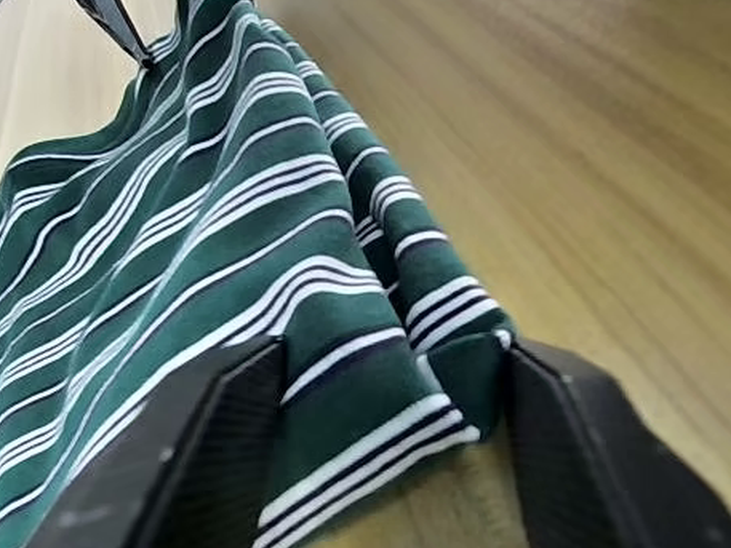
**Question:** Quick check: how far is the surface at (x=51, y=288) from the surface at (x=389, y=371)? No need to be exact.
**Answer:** 0.18 m or so.

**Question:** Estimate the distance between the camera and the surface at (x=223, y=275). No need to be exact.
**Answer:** Around 0.12 m.

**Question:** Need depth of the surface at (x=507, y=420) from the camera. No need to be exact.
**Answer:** Its depth is about 0.09 m.

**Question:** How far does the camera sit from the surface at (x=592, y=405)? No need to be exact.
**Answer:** I'd say 0.07 m.

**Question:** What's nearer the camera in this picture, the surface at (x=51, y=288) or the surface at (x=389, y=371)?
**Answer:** The surface at (x=389, y=371) is nearer the lens.

